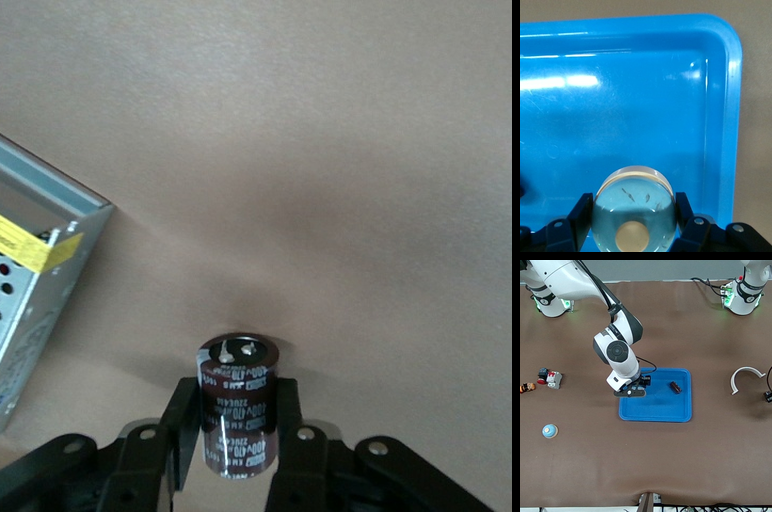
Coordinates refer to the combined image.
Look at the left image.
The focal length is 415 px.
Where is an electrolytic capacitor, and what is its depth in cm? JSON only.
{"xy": [239, 400], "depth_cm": 14.1}
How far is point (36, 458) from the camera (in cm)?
10.5
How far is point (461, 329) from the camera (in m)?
0.16
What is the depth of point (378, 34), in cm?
12.8
